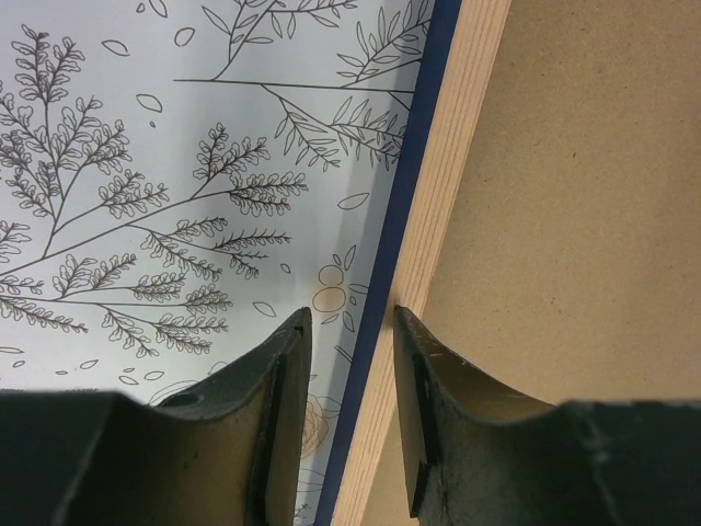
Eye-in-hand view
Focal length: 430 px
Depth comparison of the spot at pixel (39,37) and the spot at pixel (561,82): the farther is the spot at pixel (561,82).
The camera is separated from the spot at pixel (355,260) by 16 cm.
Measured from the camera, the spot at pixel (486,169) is 15 cm away.
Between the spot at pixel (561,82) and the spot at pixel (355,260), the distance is 9 cm.
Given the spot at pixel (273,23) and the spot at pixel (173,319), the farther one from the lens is the spot at pixel (173,319).
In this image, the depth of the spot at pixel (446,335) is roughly 18 cm.
